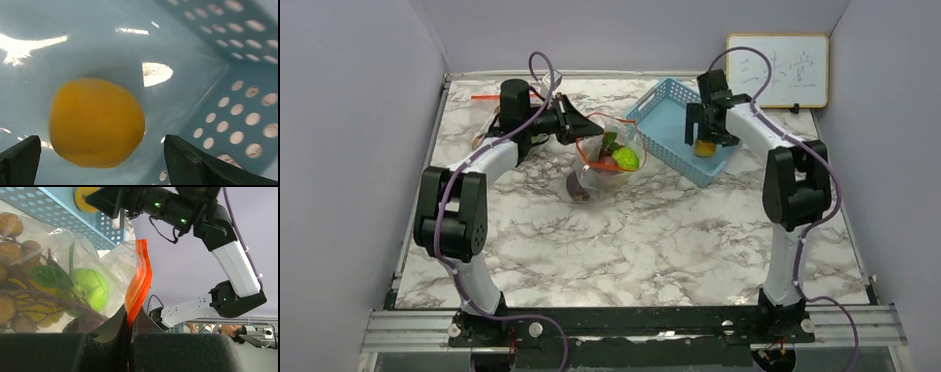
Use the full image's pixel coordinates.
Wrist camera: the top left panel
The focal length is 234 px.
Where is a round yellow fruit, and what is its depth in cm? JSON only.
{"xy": [97, 122], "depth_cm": 14.4}
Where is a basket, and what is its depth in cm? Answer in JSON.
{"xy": [253, 44], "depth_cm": 12.8}
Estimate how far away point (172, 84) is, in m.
0.180
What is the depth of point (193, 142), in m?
0.175
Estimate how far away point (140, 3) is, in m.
0.159
